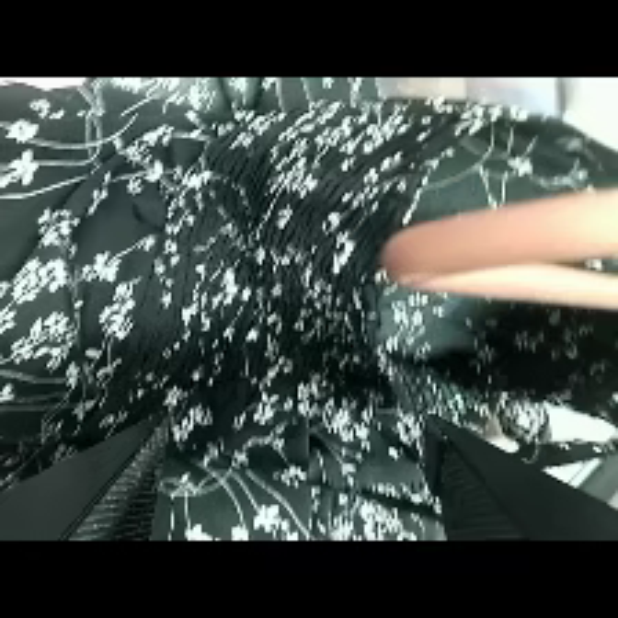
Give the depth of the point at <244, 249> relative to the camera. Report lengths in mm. 224 millimetres
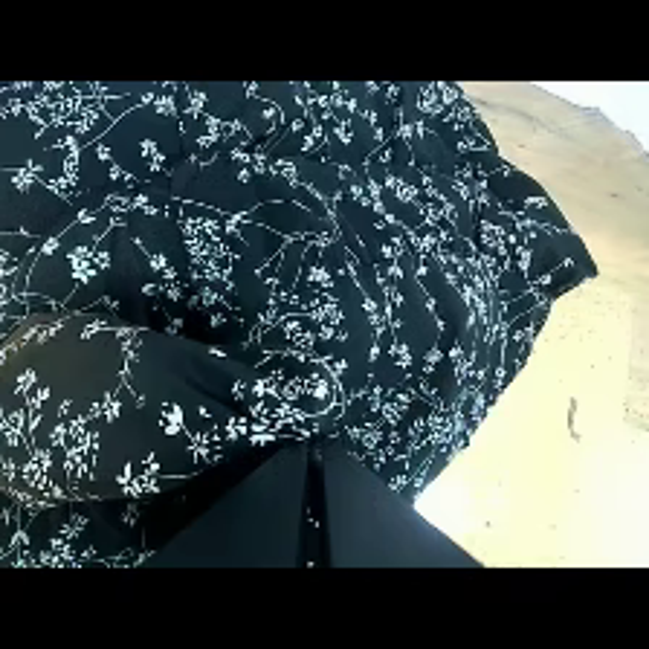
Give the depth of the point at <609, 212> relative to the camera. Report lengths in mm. 641 millimetres
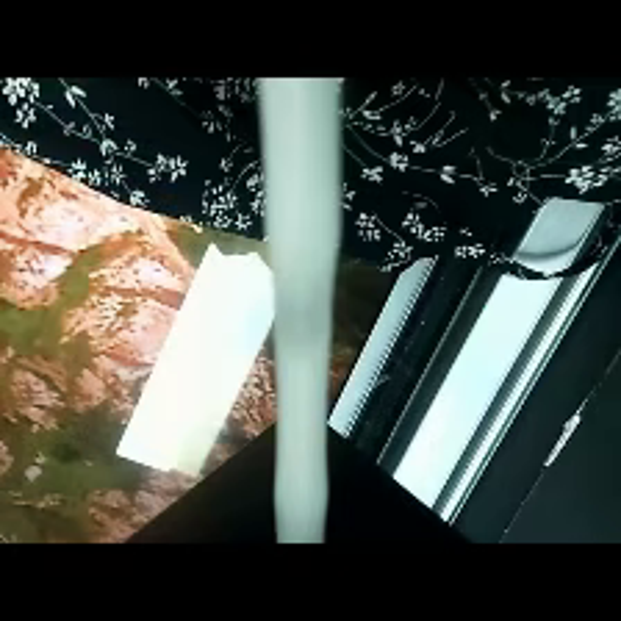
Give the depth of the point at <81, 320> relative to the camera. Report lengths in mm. 294 millimetres
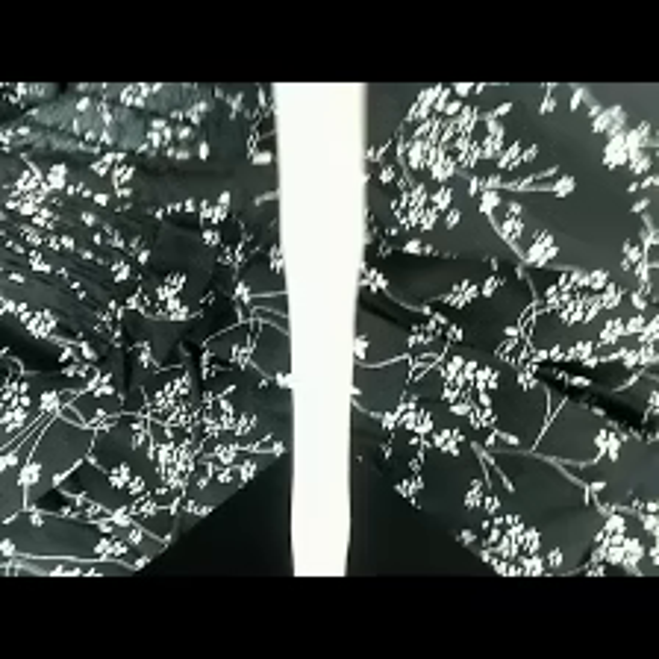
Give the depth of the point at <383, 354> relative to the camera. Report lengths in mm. 245 millimetres
